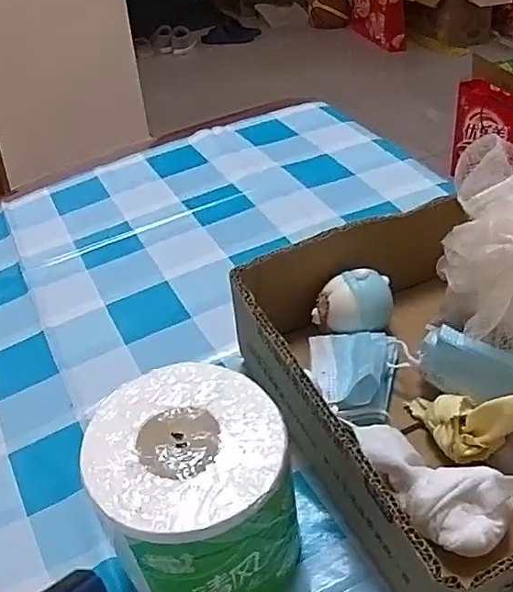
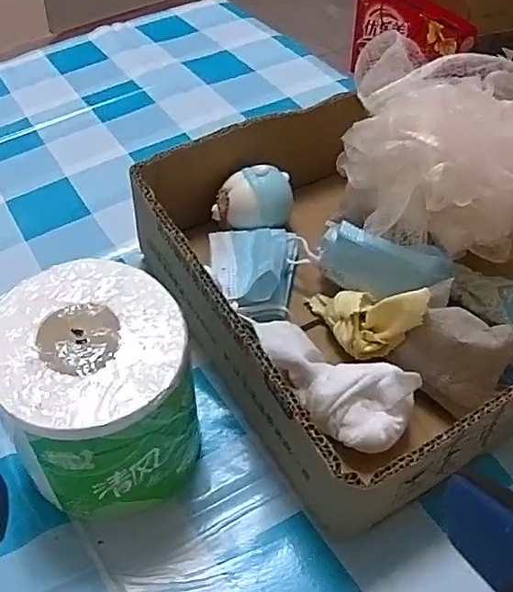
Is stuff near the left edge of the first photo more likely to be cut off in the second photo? yes
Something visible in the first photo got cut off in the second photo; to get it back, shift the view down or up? up
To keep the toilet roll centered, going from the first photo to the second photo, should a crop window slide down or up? up
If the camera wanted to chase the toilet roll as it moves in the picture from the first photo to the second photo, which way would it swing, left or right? left
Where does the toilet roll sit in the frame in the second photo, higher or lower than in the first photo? higher
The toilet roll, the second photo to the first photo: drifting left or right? right
